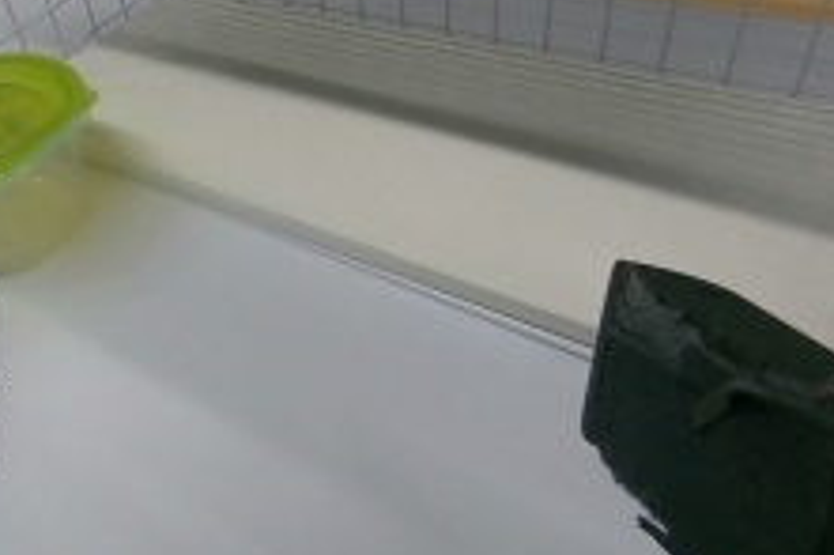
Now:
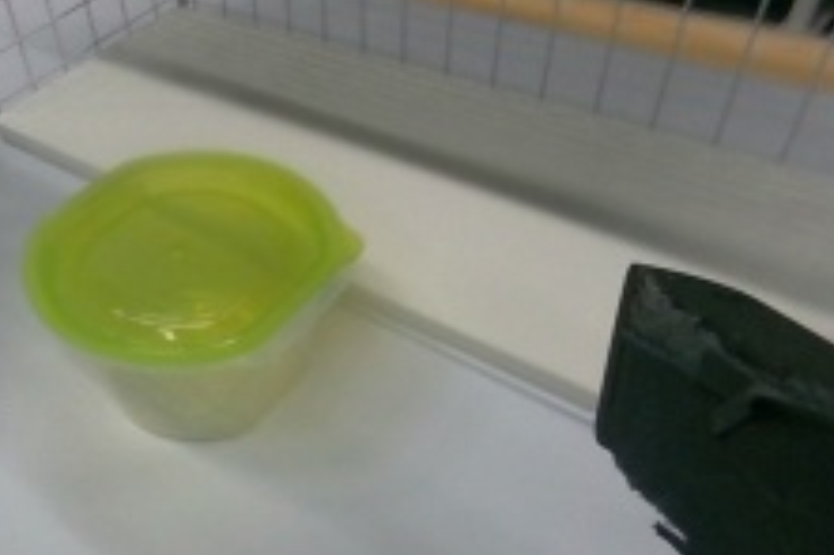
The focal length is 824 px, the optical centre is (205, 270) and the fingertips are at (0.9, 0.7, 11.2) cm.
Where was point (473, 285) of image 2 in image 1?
[477, 236]
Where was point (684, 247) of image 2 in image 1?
[696, 186]
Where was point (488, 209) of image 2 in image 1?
[492, 162]
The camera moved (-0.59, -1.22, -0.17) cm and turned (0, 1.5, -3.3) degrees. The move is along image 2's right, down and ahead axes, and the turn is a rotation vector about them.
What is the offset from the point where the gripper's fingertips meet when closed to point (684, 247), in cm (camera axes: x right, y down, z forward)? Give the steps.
Same point in image 1: (696, 186)
Lens distortion: small
With the camera's turn undone = (696, 186) rotated by (0, -1.5, 3.3) degrees = (671, 215)
Parallax in y = 215 - 247 = -32 px
Pixels from centre = 215 - 270 = -55 px
Depth = (focal length × move down - pixels from centre × move ahead) / parallax = (824 × (-1.22) - (-55) × (-0.17)) / (-32) = (-1005.28 - 9.35) / (-32) = -1014.63 / (-32) = 31.7 cm
Right of the camera ≈ 18.6 cm
Down from the camera ≈ -0.9 cm
Offset = (right, down, depth) - fingertips = (18.6, -0.9, 31.7) - (0.9, 0.7, 11.2) = (17.7, -1.6, 20.5) cm
Is that point where the fingertips would close? no
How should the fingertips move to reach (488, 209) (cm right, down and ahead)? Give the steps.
Same point in image 1: (492, 162)
Lens distortion: small
With the camera's turn undone = (492, 162) rotated by (0, -1.5, 3.3) degrees = (474, 179)
Parallax in y = 179 - 209 = -30 px
Pixels from centre = 179 - 270 = -91 px
Depth = (focal length × move down - pixels from centre × move ahead) / parallax = (824 × (-1.22) - (-91) × (-0.17)) / (-30) = (-1005.28 - 15.47) / (-30) = -1020.75 / (-30) = 34.0 cm
Right of the camera = (x - centre x) × depth / focal length = (488 - 205) × 34.0 / 824 = 11.7 cm
Down from the camera = (y - centre y) × depth / focal length = (209 - 270) × 34.0 / 824 = -2.5 cm
Offset = (right, down, depth) - fingertips = (11.7, -2.5, 34.0) - (0.9, 0.7, 11.2) = (10.8, -3.2, 22.8) cm
Is that point where the fingertips would close? no
